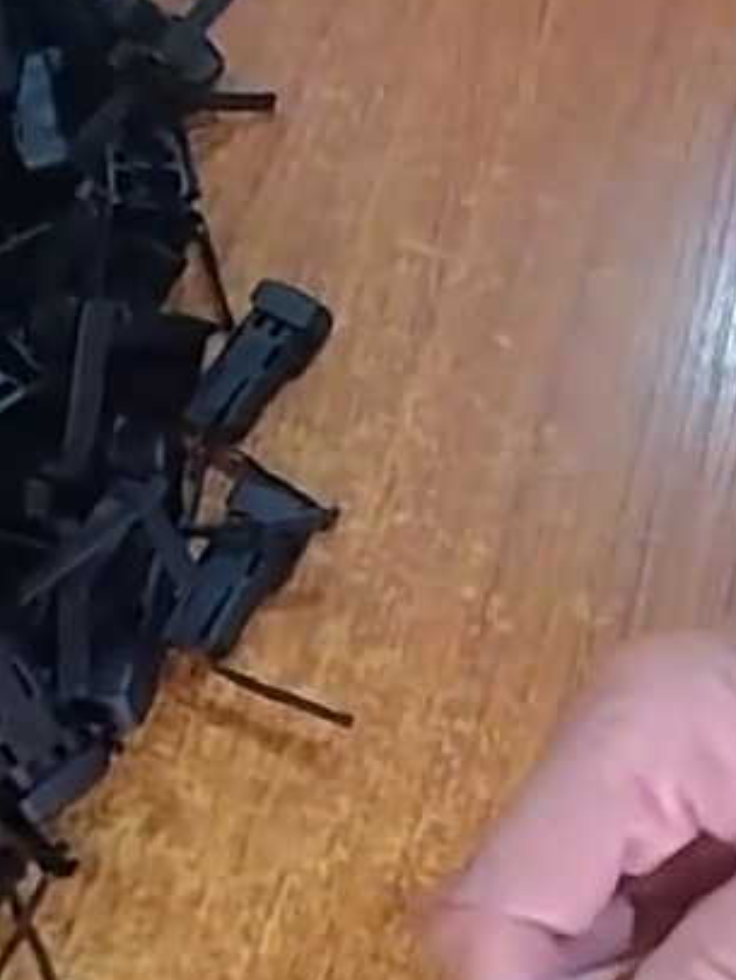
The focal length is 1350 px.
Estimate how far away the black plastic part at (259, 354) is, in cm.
36.5
